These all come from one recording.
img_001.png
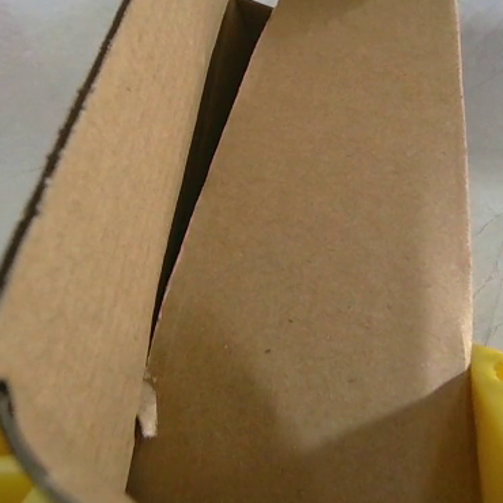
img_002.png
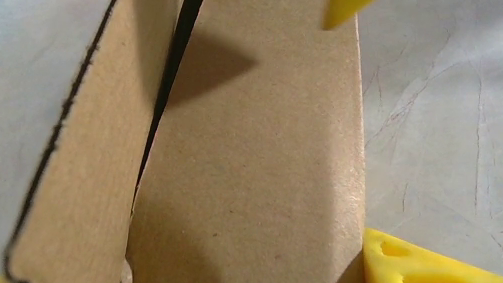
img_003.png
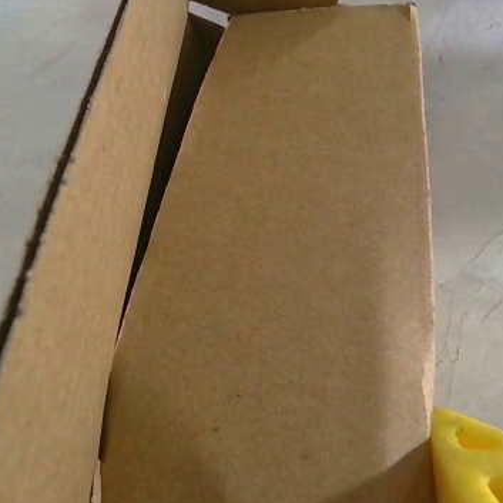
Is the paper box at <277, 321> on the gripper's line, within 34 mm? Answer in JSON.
{"result": true}
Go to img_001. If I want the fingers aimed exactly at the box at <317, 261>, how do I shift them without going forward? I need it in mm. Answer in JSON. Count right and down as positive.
{"right_mm": 3, "down_mm": -23}
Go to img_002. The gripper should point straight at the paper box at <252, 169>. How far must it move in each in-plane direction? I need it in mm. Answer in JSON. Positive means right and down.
{"right_mm": 3, "down_mm": -24}
